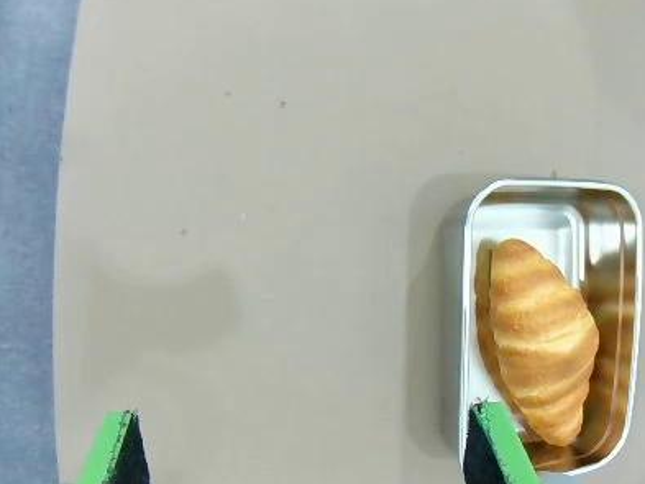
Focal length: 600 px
i need the depth for point 153,223
(Unit: cm) Return JSON.
Answer:
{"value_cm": 33.9}
Find the distance between point 499,117 and the camera. (Unit: cm) Return JSON.
Answer:
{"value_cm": 37.8}
Point 50,314 vs point 608,140, which is nearer the lens? Return JSON.
Answer:
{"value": "point 608,140"}
hey which is further back, point 557,415 or point 23,430
Return JSON.
Answer:
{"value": "point 23,430"}
